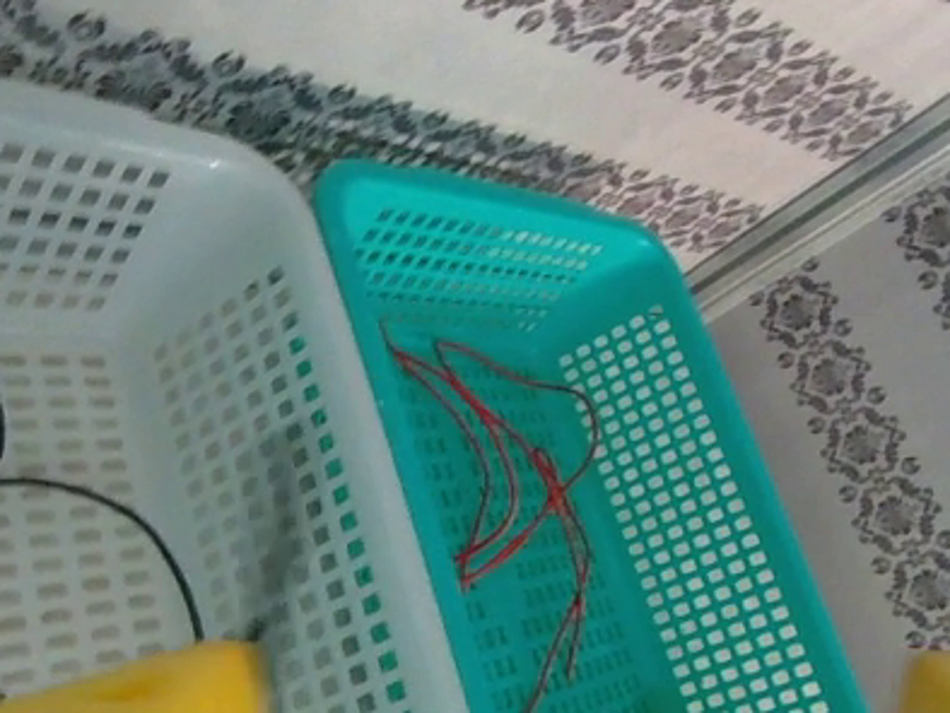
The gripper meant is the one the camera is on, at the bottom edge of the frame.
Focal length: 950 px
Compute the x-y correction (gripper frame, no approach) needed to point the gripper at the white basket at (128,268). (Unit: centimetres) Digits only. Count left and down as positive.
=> 18.4, 6.8
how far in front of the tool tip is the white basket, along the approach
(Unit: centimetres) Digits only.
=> 29.3
